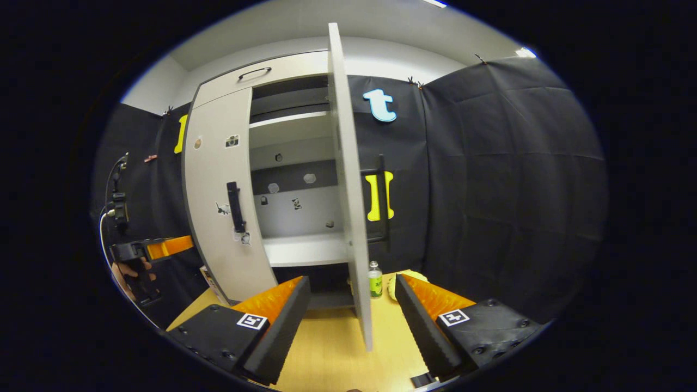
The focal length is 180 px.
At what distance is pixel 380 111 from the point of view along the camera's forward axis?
2.495 ft

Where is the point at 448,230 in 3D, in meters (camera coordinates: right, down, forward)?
(0.598, 0.204, 0.919)

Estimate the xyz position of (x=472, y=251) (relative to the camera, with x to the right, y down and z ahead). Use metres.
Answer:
(0.695, 0.332, 0.772)

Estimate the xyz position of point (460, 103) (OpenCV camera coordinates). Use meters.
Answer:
(0.648, -0.642, 0.711)

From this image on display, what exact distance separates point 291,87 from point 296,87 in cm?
2.0

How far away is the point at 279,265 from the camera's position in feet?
1.505

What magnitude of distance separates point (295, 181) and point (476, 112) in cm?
102.3

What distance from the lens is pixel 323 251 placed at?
0.535 metres

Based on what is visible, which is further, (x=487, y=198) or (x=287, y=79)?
(x=487, y=198)

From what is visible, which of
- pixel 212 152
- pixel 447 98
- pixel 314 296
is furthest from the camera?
pixel 447 98

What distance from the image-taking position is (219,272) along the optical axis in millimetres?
396

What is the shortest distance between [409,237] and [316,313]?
25.86 inches

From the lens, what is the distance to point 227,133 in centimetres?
38.1

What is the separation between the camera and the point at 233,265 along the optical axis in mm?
419

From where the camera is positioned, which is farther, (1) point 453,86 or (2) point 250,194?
(1) point 453,86

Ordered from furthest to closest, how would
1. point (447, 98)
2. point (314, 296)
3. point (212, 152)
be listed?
point (447, 98) > point (314, 296) > point (212, 152)

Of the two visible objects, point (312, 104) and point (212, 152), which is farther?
point (312, 104)

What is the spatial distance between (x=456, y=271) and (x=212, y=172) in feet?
4.241

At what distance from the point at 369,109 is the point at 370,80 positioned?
22.3cm

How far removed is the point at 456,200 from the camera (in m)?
0.879

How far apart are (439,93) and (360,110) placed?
602 mm

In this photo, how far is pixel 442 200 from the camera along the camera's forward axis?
2.935 feet

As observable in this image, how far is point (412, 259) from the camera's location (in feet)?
3.098
